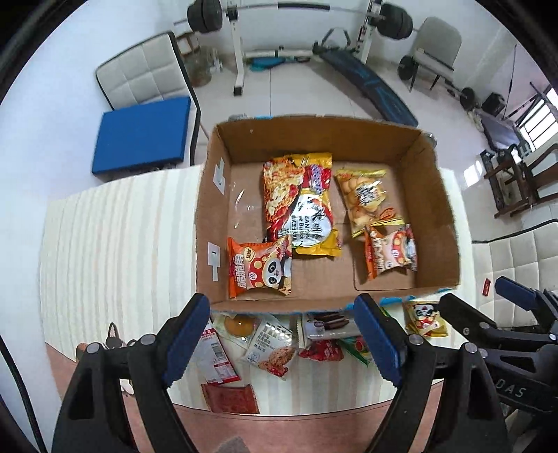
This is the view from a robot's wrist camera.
what is distance of the yellow biscuit bag at (366, 198) to the camera
Answer:
approx. 31.1 cm
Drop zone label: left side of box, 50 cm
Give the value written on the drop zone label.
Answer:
The label's value is 50 cm.
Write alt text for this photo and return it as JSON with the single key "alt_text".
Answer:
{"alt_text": "Overhead view of an open cardboard box with colourful packets inside and more packets lying in front of it, with black gripper parts at the edges and gym equipment behind."}
Please report the distance between the lens and the cookie pack at (327, 322).
Answer:
approx. 27.6 cm
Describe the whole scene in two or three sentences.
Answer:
An open cardboard box holding several colourful snack-style packets sits on a pale, striped surface, with more packets scattered in front of it. Black gripper parts reach in from the bottom and right edges. Behind the table are chairs and gym equipment, including a barbell on a rack.
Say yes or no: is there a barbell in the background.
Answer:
Yes, there is a barbell at the top of the photo.
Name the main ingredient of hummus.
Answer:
Chickpeas
Is the open cardboard box at (206, 216) less than 10 cm from the camera? Answer yes or no.
Answer:
no
